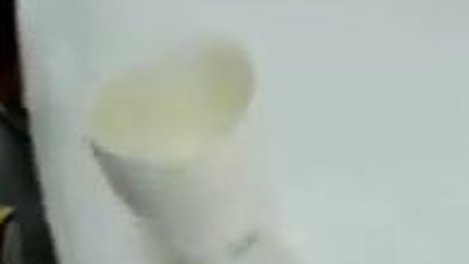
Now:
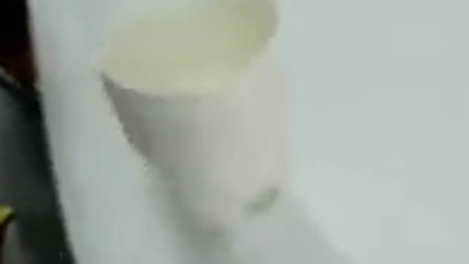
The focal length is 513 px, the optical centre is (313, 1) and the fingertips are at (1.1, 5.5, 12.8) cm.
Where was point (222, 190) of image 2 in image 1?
[206, 236]
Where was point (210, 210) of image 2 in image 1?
[195, 252]
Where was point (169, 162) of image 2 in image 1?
[154, 211]
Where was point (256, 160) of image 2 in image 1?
[239, 210]
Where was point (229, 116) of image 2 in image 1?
[212, 176]
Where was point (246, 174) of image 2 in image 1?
[230, 221]
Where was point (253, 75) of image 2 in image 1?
[235, 139]
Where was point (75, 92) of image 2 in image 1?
[64, 123]
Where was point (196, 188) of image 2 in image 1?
[180, 233]
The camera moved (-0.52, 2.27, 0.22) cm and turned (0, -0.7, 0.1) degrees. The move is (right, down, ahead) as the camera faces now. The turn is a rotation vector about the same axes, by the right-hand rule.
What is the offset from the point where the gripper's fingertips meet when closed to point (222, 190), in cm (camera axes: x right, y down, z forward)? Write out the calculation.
In image 1: (206, 236)
Lens distortion: too large to triangulate
Depth: about 19.1 cm
Right of the camera: about -3.6 cm
Down from the camera: about 7.5 cm
From the fingertips = (right, down, depth) - fingertips = (-3.6, 7.5, 19.1) - (1.1, 5.5, 12.8) = (-4.7, 2.0, 6.3) cm
Would closing now pinch that exact spot? no
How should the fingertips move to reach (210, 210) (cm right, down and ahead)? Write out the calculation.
In image 1: (195, 252)
Lens distortion: too large to triangulate
Depth: about 20.3 cm
Right of the camera: about -4.4 cm
Down from the camera: about 9.0 cm
From the fingertips = (right, down, depth) - fingertips = (-4.4, 9.0, 20.3) - (1.1, 5.5, 12.8) = (-5.5, 3.5, 7.5) cm
Would closing now pinch that exact spot? no
